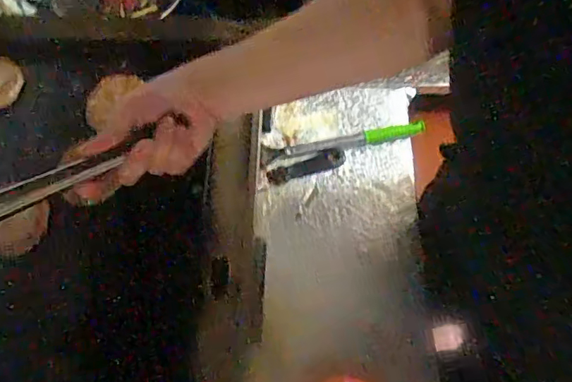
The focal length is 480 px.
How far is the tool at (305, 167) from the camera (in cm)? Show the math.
Edges: (266, 179), (345, 156)
Actual size across the view ≈ 13.8 cm
Size in pixels = √((345 − 266)² + (179 − 156)²) = 82 px
Depth = focal length × actual size ÷ size in pixels = 480 × 13.8 ÷ 82 = 80.8 cm
